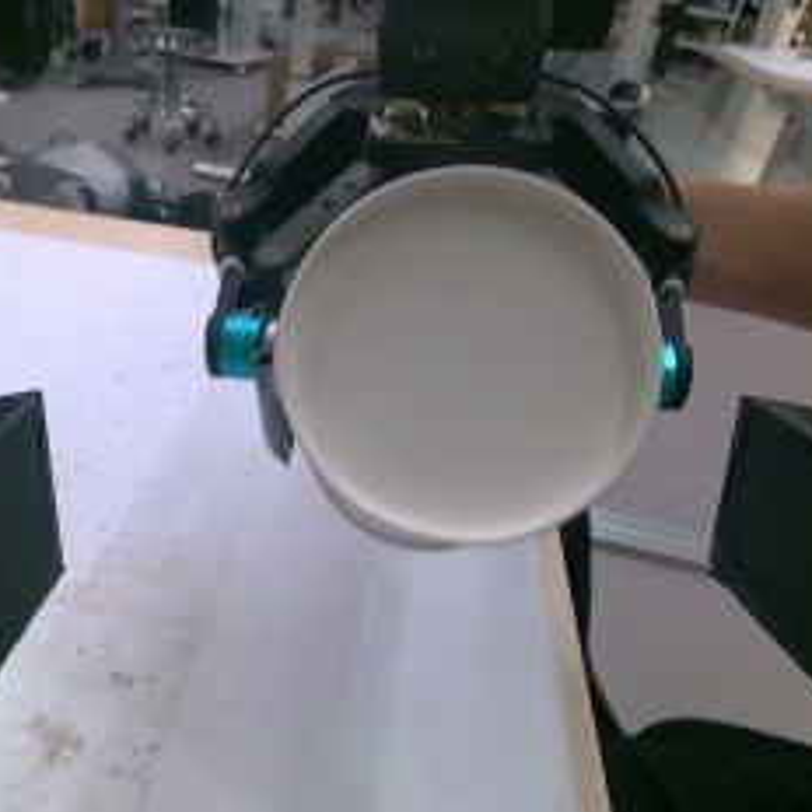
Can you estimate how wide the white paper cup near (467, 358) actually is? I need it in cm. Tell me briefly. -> Around 6.9 cm across.
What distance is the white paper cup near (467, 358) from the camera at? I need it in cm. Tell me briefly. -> It's about 13.9 cm away.
